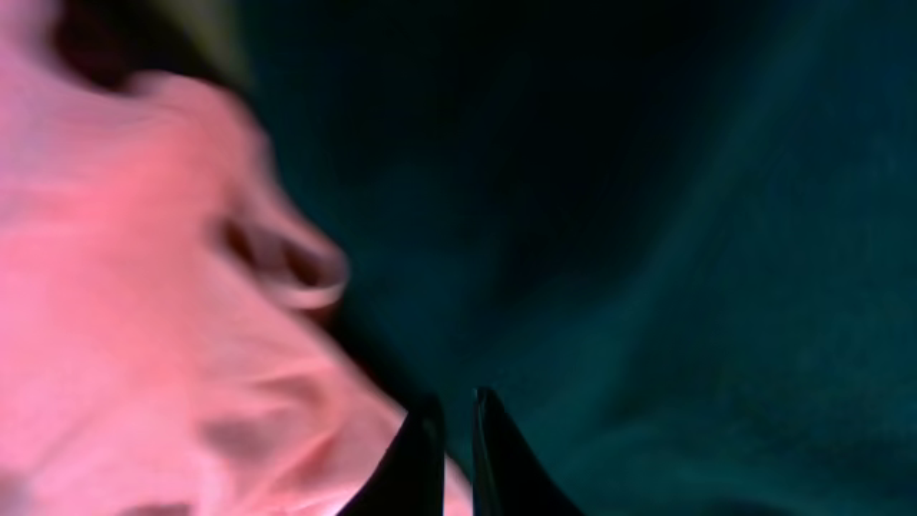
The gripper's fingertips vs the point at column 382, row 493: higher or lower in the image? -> higher
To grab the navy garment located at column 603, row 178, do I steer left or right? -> right
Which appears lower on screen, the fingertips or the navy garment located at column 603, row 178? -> the fingertips
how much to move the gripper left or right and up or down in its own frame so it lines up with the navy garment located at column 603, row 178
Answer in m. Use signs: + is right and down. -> 0.033, -0.044
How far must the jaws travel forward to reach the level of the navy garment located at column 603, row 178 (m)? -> 0.028
